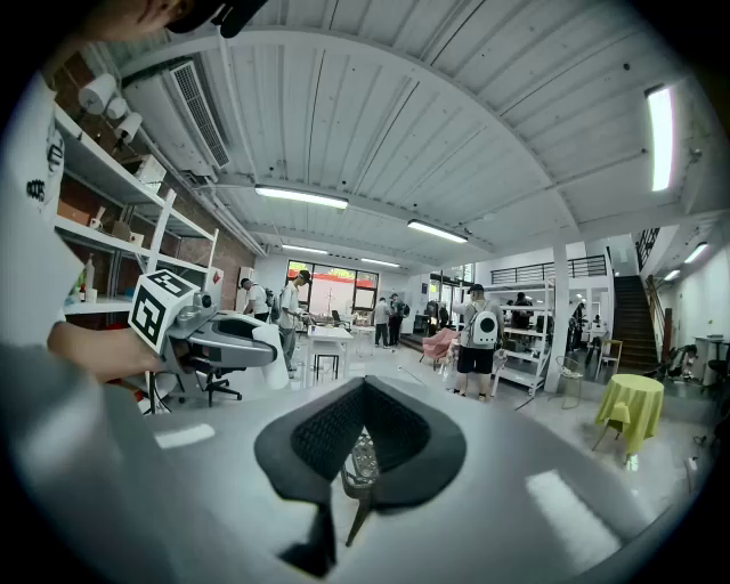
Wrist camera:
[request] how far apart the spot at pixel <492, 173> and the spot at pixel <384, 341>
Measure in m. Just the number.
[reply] 4.47
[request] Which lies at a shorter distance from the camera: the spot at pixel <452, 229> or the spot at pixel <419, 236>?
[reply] spot at pixel <452, 229>
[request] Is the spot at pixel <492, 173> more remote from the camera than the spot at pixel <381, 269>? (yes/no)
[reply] no
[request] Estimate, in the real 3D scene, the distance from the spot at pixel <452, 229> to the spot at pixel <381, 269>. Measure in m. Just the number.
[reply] 2.48
